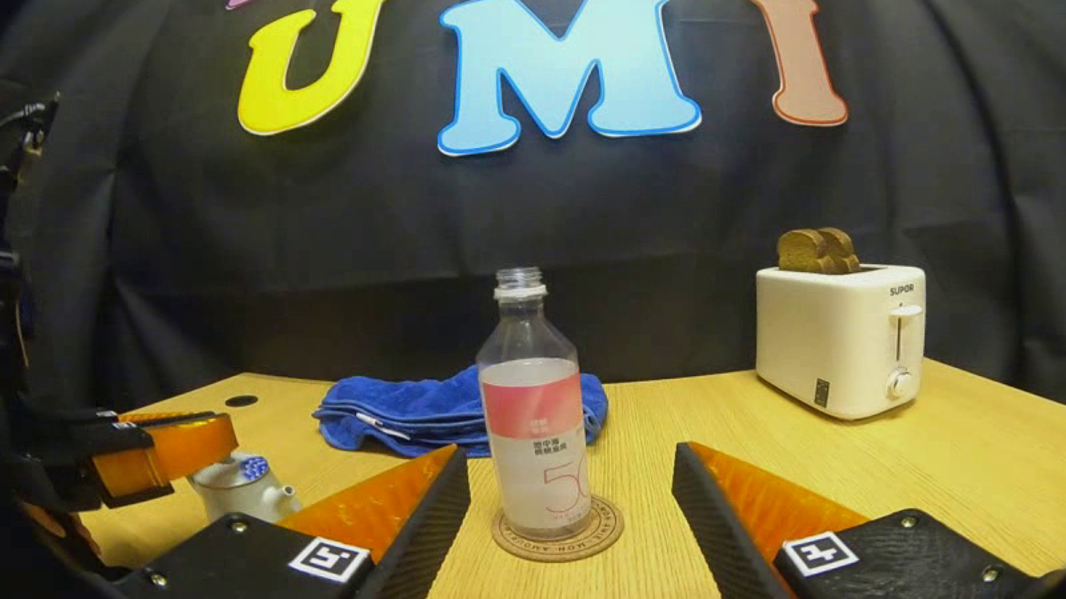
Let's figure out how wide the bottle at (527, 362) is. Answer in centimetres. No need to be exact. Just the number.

5

